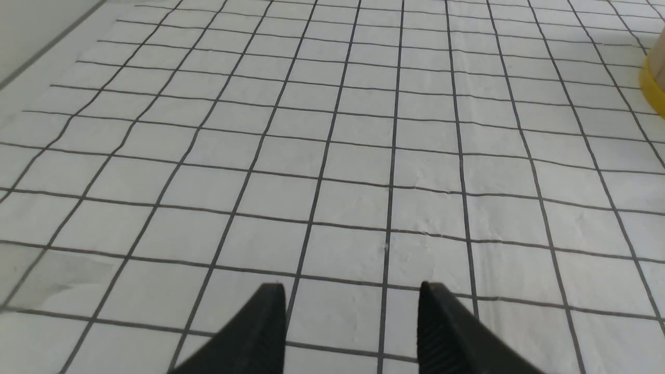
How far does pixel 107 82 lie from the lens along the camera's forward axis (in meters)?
0.412

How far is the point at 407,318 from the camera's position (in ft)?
0.818

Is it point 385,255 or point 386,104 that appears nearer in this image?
point 385,255

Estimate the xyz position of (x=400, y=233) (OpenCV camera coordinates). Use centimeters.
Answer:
(4.0, 2.5, 29.2)

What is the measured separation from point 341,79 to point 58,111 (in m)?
0.235

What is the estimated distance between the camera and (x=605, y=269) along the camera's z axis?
27.2 centimetres

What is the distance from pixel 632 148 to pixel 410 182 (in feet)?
0.580

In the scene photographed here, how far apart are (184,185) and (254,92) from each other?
0.402 ft

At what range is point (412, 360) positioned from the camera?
0.238m

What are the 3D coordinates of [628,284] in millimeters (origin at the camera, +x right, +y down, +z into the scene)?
(165, 52, 265)

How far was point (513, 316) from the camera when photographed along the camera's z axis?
0.249 metres

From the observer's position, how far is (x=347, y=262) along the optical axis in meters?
0.274

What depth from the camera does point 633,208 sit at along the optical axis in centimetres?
30.8

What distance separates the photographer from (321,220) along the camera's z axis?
29.9 centimetres

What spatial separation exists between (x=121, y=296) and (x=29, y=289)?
5.2cm

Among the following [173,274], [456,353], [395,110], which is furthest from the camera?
[395,110]

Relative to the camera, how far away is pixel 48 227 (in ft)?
0.954

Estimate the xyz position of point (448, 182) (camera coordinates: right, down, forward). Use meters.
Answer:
(0.078, -0.007, 0.326)

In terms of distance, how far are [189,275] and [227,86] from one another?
0.660 ft

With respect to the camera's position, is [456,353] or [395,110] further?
[395,110]

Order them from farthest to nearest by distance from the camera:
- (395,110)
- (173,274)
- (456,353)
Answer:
(395,110) > (173,274) > (456,353)

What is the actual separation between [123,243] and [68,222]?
0.142 feet
